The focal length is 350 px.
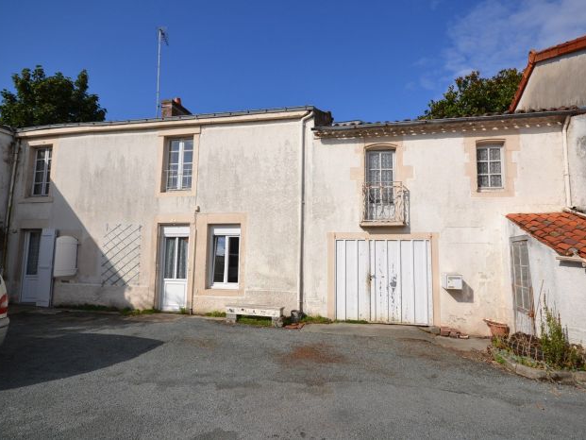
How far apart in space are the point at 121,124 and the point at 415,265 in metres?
8.86

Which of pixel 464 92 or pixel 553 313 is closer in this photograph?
pixel 553 313

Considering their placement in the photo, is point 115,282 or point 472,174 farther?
point 115,282

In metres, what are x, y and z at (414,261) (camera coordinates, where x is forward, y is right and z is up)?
(8.00, 2.78, -0.94)

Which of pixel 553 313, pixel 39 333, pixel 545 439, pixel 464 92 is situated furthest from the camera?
pixel 464 92

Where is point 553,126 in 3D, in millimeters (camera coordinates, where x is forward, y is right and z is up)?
(7612, 5723, 2062)

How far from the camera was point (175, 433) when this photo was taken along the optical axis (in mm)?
3273

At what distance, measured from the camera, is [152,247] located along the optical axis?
381 inches

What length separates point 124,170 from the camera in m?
10.2

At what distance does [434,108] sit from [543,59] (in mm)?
8495

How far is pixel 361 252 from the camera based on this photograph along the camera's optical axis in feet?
27.3

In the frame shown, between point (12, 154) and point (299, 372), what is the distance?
11417 mm

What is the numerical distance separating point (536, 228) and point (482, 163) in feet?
7.21

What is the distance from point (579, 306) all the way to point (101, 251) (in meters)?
10.8

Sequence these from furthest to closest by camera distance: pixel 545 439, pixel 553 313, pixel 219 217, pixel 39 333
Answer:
pixel 219 217, pixel 39 333, pixel 553 313, pixel 545 439

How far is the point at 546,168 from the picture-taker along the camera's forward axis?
756 centimetres

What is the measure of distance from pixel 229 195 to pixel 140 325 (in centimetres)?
372

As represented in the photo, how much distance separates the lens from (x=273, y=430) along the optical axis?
11.0ft

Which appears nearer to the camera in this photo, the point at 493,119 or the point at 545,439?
the point at 545,439

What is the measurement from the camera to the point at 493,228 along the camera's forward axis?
767cm

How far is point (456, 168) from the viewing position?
7.97 metres

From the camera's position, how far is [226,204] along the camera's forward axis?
937 cm

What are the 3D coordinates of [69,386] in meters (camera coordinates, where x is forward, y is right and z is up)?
(4.37, -2.71, -2.02)
